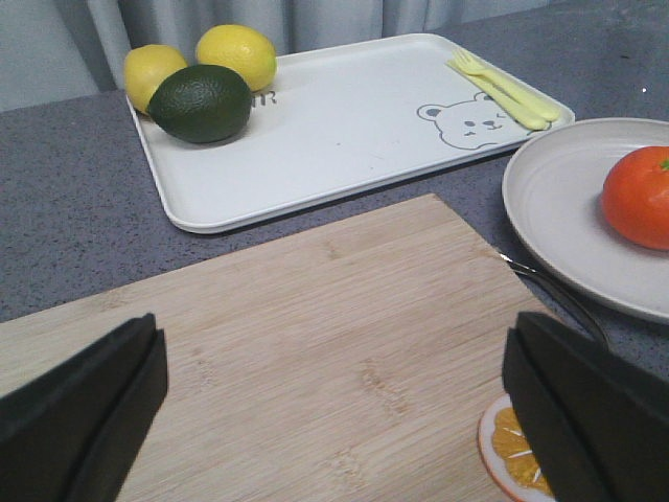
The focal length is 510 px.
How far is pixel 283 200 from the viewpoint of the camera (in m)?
0.396

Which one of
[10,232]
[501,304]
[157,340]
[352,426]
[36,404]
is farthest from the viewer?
[10,232]

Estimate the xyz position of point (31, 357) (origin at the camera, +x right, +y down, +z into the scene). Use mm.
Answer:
(-158, 67, 269)

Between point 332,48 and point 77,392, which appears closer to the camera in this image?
point 77,392

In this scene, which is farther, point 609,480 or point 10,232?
point 10,232

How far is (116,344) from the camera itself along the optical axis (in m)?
0.084

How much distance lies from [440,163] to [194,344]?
0.797 ft

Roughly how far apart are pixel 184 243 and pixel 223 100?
0.434ft

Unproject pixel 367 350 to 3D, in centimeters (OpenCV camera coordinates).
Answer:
(1.7, 6.6, 27.3)

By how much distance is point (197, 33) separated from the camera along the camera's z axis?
590mm

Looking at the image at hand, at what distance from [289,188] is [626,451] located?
351mm

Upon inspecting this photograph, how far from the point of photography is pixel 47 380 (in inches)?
2.82

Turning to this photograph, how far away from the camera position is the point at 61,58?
512 millimetres

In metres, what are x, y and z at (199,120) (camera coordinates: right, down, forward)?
(-0.112, -0.088, 0.424)

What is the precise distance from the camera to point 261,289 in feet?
1.008

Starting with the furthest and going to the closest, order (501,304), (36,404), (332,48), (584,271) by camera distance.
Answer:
(332,48), (584,271), (501,304), (36,404)

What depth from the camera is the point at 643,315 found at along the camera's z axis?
296 millimetres

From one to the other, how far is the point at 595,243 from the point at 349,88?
0.299 m

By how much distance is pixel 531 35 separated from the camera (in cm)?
68.3

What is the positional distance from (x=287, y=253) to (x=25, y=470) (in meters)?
0.269

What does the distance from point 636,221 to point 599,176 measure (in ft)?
0.286

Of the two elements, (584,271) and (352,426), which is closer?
(352,426)

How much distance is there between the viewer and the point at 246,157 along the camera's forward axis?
44.4cm
